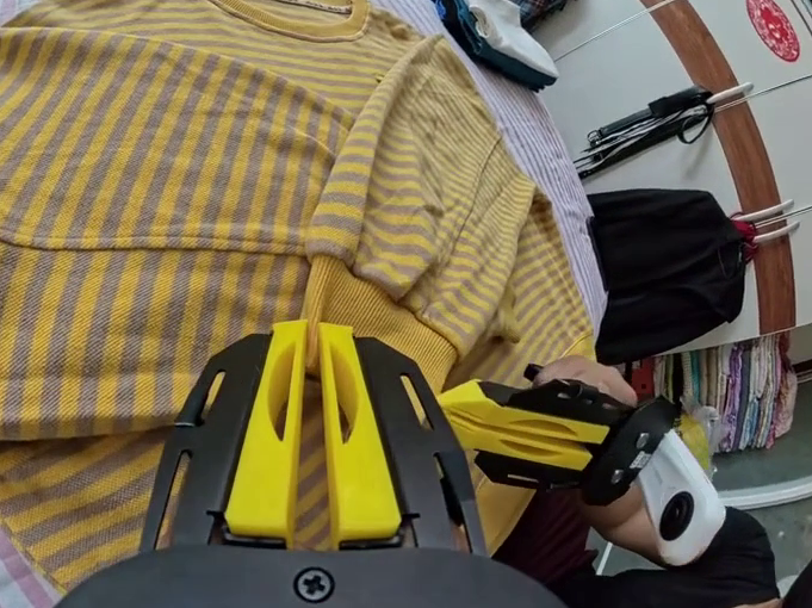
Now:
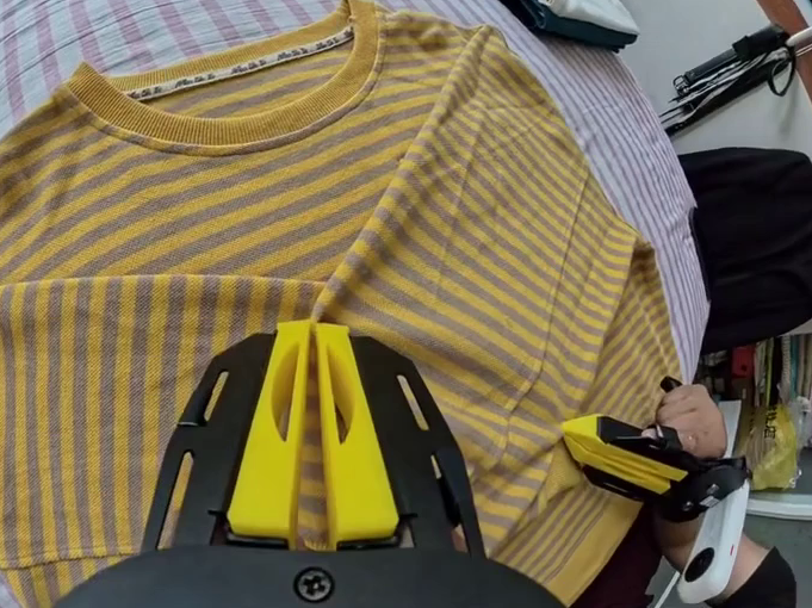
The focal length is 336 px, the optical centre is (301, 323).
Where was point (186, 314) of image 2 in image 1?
[238, 82]
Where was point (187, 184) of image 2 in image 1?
[243, 32]
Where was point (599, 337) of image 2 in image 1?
[513, 231]
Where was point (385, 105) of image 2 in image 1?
[367, 48]
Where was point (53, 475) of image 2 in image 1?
[70, 159]
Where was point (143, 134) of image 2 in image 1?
[219, 0]
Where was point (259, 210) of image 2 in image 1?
[288, 60]
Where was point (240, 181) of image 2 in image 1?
[277, 45]
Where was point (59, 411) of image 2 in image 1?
[105, 111]
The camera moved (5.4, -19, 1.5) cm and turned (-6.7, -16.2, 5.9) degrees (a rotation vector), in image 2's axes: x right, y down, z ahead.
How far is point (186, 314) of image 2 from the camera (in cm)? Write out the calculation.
Same point in image 1: (238, 82)
Lens distortion: too large to triangulate
Depth by eye ≈ 17.5 cm
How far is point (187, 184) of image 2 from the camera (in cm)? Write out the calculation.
Same point in image 1: (243, 32)
Lens distortion: too large to triangulate
Depth by eye ≈ 19.0 cm
